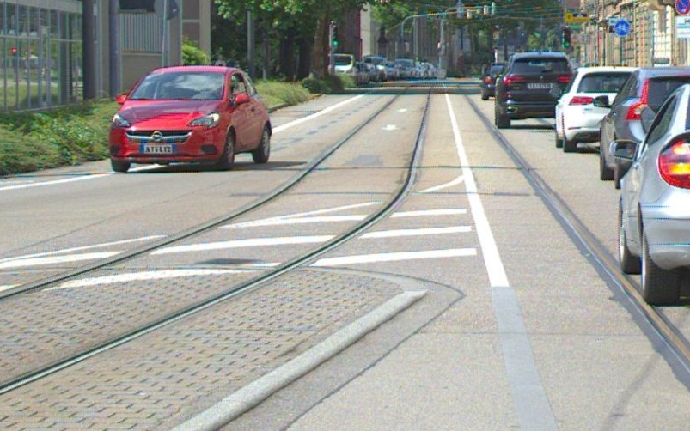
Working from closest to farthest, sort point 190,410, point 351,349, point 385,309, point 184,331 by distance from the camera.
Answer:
point 190,410 < point 351,349 < point 184,331 < point 385,309

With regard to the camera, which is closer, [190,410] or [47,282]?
[190,410]

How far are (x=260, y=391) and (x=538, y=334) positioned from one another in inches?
125

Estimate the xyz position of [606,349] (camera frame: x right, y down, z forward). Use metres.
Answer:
(1.40, 0.71, 15.80)

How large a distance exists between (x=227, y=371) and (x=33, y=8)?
5782 centimetres

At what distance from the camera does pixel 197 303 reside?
18.6m

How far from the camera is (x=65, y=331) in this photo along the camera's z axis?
1674 cm

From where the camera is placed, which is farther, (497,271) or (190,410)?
(497,271)

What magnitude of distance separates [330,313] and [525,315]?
1174mm

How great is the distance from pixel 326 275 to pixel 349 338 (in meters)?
4.74

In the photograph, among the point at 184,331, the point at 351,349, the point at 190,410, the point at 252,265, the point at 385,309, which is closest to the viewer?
the point at 190,410

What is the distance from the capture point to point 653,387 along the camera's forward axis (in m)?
13.9

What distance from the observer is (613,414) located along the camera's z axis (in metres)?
12.9

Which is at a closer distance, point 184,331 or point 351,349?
point 351,349

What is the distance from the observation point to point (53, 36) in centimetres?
7610

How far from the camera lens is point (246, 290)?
19.5 meters

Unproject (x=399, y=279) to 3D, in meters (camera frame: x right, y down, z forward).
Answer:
(0.38, 0.43, 20.18)

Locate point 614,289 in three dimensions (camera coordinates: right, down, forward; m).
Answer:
(1.80, 0.49, 19.63)

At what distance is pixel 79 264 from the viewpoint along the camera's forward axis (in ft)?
73.2

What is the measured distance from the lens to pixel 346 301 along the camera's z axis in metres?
18.6

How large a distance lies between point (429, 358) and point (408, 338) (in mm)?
891

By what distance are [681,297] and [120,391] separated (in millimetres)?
5211

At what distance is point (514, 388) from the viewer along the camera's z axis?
45.6ft
